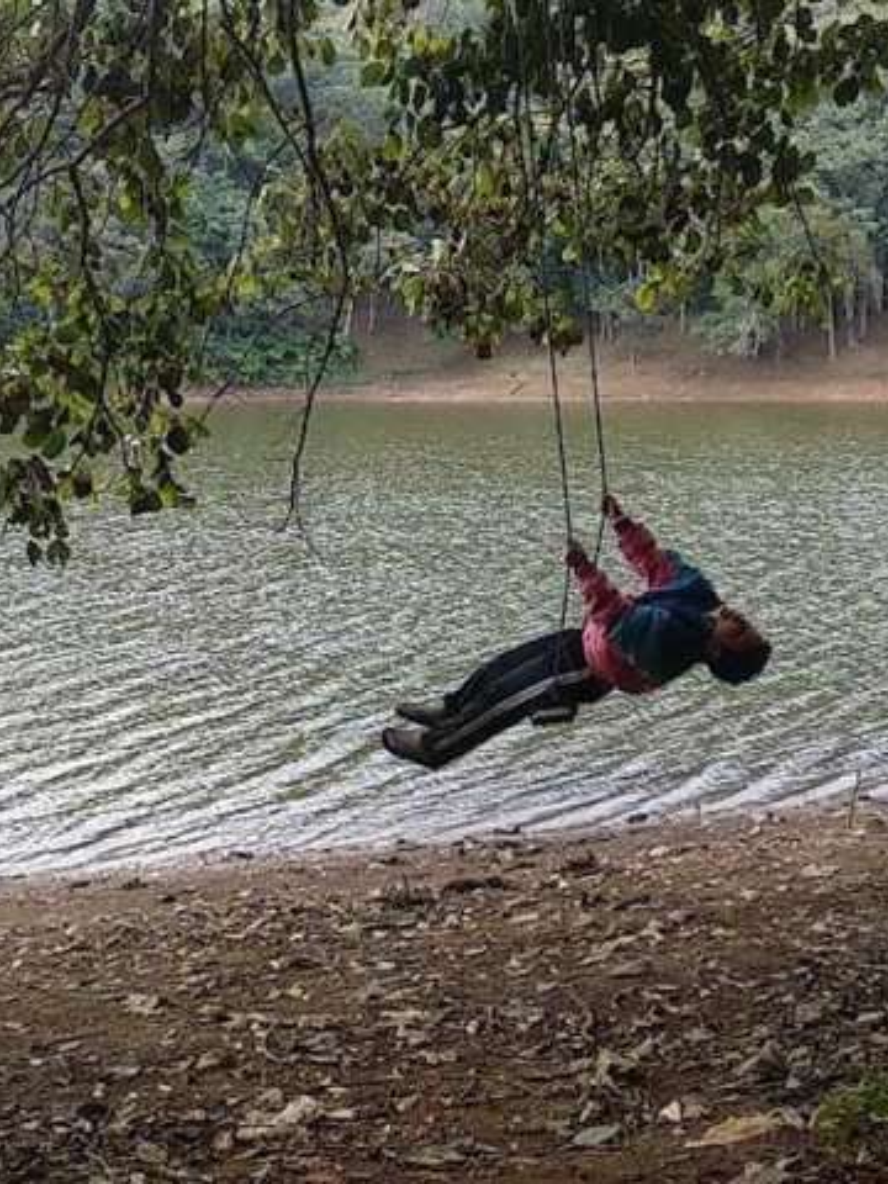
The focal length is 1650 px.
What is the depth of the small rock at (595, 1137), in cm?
412.9
